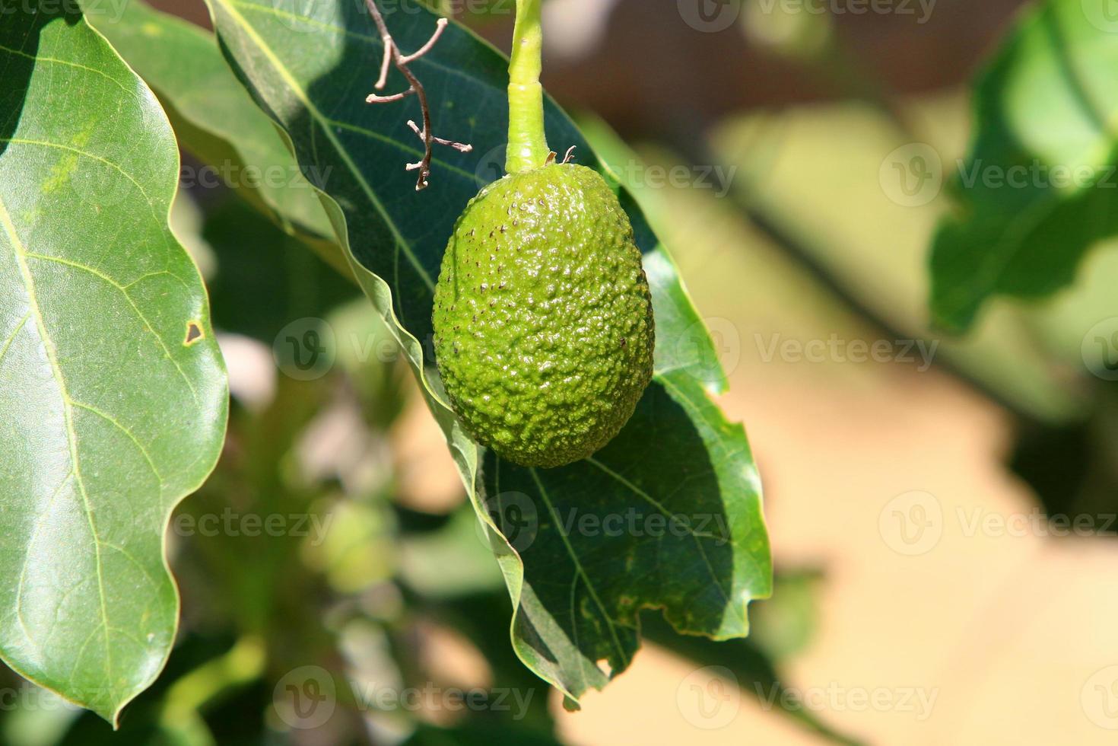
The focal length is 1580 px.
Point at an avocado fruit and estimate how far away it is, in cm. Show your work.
Pixel: (544, 316)
Edge pixels: (542, 465), (544, 166)
Span in pixels = √((544 − 542)² + (465 − 166)²) = 299 px
Real span ≈ 8.4 cm
Depth = focal length × real span ÷ span in pixels = 1580 × 8.4 ÷ 299 = 44.4 cm
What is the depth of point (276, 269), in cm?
65.3
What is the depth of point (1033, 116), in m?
0.630
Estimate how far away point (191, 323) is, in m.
0.450
